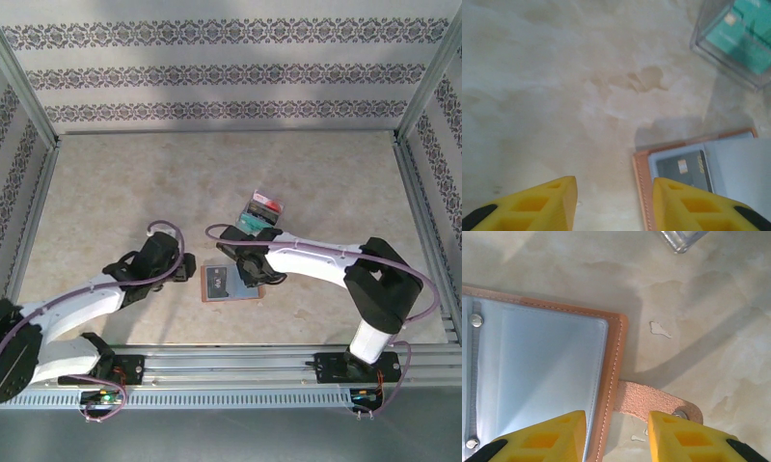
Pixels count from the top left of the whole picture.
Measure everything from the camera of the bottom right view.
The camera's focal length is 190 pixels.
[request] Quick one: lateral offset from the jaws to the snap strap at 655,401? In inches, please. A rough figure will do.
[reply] 1 inch to the right
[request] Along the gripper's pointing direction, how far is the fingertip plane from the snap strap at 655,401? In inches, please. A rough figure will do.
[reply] 1 inch
